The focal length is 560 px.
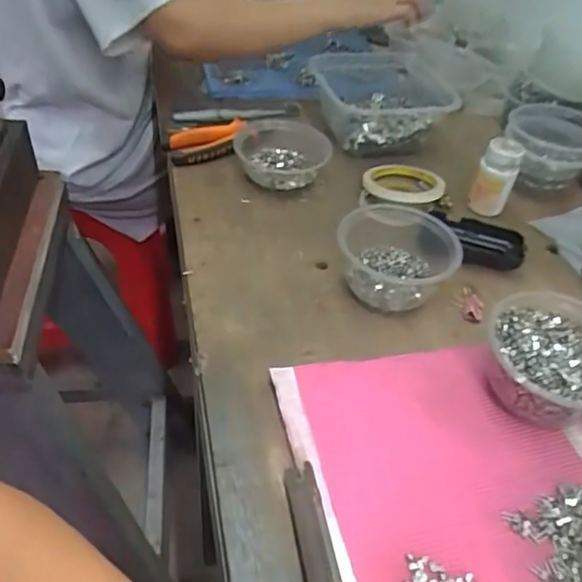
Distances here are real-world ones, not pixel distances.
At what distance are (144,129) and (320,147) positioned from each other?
1.353ft

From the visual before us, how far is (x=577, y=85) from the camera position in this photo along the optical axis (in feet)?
2.576

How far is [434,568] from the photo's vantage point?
365 millimetres

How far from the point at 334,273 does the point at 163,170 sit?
1.793 feet

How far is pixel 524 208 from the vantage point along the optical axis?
0.726 meters

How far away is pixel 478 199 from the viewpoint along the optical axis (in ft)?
2.182

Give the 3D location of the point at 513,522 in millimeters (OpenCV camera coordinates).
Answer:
(155, 162, 395)

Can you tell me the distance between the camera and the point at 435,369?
0.481 metres

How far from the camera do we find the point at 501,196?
0.665 meters

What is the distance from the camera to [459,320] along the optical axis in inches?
21.58

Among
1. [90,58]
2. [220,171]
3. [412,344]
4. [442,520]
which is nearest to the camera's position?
[442,520]

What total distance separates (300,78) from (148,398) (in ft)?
2.109

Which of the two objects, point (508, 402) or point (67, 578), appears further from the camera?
point (508, 402)

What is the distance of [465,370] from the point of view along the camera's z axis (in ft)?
1.590

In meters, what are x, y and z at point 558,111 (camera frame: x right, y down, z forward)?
(0.351, -0.235, 0.740)

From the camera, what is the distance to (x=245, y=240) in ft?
1.942

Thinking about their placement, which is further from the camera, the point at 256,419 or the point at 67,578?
the point at 256,419

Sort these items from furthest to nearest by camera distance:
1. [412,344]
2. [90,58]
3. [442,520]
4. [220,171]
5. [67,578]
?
[90,58] > [220,171] > [412,344] > [442,520] > [67,578]

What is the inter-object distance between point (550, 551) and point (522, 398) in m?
0.106

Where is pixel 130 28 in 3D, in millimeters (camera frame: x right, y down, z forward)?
(-221, -362, 778)

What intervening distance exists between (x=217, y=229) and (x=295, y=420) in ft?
0.814

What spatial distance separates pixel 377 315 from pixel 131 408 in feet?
2.358

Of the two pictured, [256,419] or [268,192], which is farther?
[268,192]
